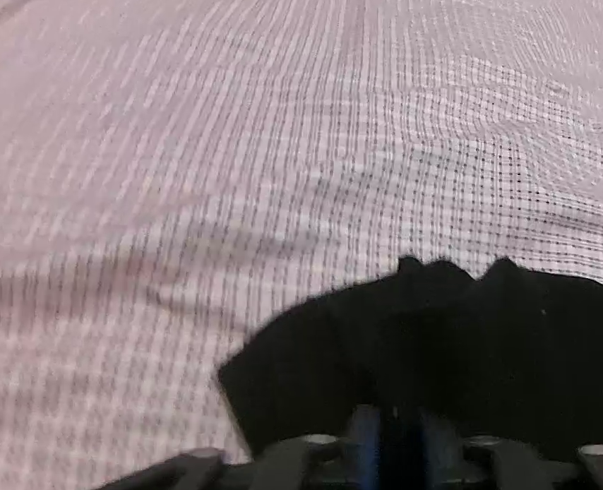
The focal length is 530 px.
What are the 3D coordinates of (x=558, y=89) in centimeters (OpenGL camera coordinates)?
(24.9, 16.2, -46.6)

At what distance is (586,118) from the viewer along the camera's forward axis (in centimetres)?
43.9

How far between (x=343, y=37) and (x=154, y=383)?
344 mm

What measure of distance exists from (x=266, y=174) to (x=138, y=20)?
232 millimetres

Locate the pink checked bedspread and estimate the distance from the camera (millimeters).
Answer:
(320, 102), 371 millimeters

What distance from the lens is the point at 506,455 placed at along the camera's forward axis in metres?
0.086

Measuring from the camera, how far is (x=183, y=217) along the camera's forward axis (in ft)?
0.908

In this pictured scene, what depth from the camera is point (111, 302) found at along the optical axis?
0.254 metres

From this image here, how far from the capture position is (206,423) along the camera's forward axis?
0.745 feet

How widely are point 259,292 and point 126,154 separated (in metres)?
0.125

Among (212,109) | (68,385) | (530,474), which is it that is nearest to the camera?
(530,474)

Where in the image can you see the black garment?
(462,349)

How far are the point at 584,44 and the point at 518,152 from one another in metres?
0.341

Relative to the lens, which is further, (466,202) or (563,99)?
(563,99)

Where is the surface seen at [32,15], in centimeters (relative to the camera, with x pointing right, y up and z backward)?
(-26.0, 21.5, -41.2)

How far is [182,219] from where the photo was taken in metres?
0.276

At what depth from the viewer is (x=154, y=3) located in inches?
17.49

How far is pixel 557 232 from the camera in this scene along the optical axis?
333 millimetres

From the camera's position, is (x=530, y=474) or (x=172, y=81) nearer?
(x=530, y=474)
